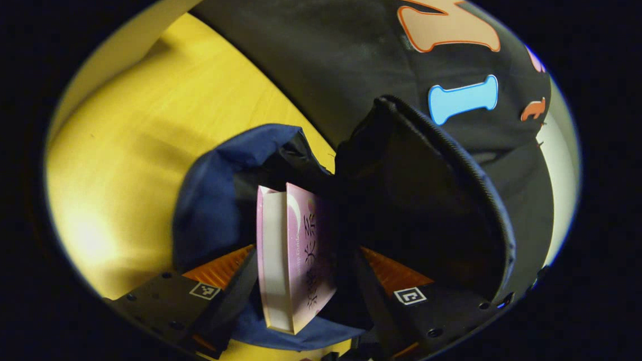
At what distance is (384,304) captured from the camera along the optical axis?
6.4 cm

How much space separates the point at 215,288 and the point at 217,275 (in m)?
0.020

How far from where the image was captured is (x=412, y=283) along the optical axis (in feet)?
0.251

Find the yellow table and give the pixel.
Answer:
(132, 156)

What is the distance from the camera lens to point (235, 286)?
0.077m

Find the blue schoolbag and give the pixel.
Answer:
[205, 206]

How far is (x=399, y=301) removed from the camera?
0.060 metres

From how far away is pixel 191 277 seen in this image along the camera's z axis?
0.069 meters

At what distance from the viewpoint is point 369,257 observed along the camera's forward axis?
0.116 m

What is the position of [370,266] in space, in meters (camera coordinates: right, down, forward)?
(0.034, 0.066, 0.105)

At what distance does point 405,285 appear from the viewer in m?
0.076

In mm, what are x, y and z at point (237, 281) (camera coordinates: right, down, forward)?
(-48, 68, 82)

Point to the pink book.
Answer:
[296, 263]

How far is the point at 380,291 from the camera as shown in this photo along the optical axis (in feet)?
0.247
